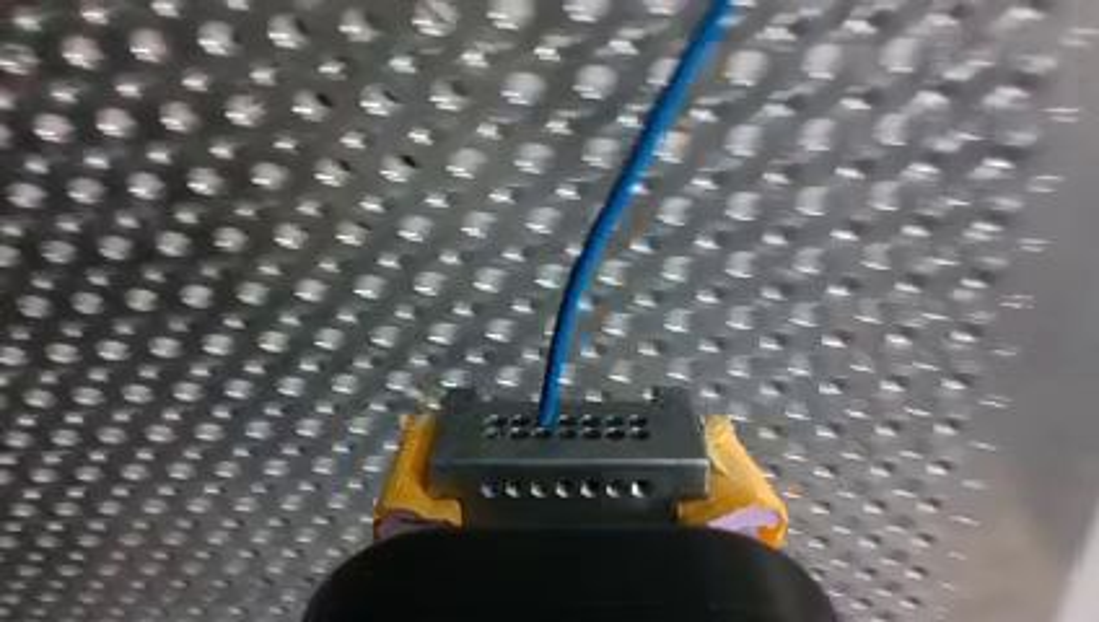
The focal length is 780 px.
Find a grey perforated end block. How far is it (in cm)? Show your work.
Position in the image: (600, 470)
Edge pixels: (431, 457), (706, 457)
Size in the image = 706 − 431 = 275 px
Actual size ≈ 4.0 cm
Depth = focal length × actual size / size in the image = 780 × 4.0 / 275 = 11.3 cm
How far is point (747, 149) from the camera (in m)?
0.220
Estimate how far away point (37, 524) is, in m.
0.340
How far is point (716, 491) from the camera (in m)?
0.116
